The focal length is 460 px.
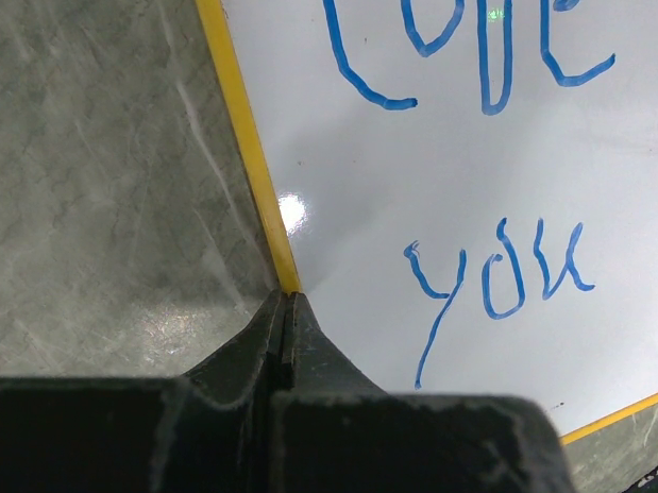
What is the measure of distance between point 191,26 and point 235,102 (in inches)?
0.85

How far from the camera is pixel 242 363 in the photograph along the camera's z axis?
0.282 feet

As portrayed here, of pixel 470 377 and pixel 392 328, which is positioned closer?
pixel 392 328

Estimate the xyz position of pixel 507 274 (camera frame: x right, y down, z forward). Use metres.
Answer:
(0.069, 0.011, 0.181)

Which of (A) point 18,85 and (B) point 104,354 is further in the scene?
(B) point 104,354

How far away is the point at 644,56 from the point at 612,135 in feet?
0.088

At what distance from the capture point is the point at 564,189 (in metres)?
0.173

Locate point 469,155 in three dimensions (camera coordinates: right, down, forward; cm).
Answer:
(4.6, -3.0, 15.4)

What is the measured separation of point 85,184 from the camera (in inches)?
4.78

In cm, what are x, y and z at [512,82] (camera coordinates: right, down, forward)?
(5.8, -5.2, 14.8)

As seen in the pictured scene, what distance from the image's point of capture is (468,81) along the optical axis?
5.63 inches

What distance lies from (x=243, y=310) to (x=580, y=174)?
132mm

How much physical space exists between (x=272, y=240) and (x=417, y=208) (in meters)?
0.050

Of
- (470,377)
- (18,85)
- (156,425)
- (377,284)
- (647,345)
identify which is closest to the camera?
(156,425)

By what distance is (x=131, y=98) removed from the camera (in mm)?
117

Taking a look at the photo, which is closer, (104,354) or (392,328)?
(104,354)

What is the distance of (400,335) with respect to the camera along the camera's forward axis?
0.176 metres

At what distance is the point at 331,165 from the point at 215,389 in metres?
0.085

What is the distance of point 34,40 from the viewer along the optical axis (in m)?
0.105

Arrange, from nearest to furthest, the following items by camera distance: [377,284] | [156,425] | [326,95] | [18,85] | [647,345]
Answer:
[156,425] < [18,85] < [326,95] < [377,284] < [647,345]

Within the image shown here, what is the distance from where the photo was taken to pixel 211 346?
155mm

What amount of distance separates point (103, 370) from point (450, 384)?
0.135 m

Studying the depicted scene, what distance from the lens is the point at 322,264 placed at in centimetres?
15.3
